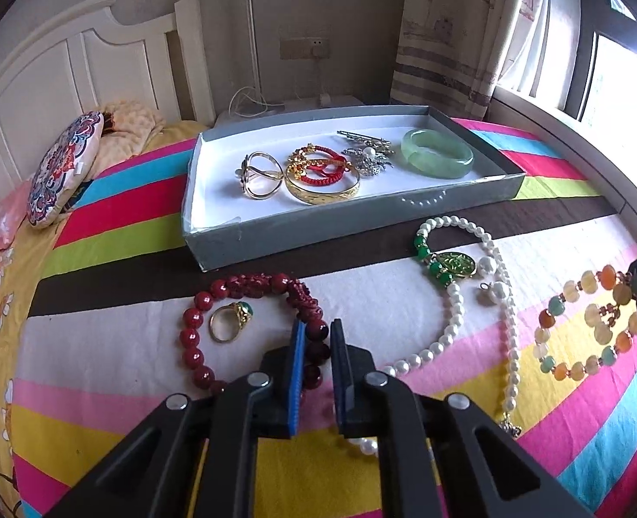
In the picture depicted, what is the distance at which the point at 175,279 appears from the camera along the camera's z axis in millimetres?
157

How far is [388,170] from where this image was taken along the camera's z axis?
23.0cm

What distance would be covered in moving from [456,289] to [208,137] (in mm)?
269

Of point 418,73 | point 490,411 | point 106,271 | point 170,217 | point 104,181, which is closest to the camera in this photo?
point 490,411

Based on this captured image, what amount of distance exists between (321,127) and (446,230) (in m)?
0.184

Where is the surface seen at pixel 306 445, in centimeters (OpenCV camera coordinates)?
(-0.5, 8.2, 9.7)

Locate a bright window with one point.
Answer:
(622, 78)

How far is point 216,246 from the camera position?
0.483 feet

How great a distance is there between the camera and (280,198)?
203 mm

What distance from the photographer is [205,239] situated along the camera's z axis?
141mm

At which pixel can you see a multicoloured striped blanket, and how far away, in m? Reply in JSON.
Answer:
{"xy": [146, 221], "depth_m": 0.199}

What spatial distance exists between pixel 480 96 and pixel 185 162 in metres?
0.612

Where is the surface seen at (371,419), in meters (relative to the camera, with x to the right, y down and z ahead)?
(0.015, 0.047, 0.066)

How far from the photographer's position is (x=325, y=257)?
0.547 ft

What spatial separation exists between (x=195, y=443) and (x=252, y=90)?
951mm

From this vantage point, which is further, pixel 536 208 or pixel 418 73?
pixel 418 73

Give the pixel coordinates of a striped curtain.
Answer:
(444, 48)

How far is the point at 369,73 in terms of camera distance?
2.766 ft

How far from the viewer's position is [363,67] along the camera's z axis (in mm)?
822

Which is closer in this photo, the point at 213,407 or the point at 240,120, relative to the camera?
the point at 213,407
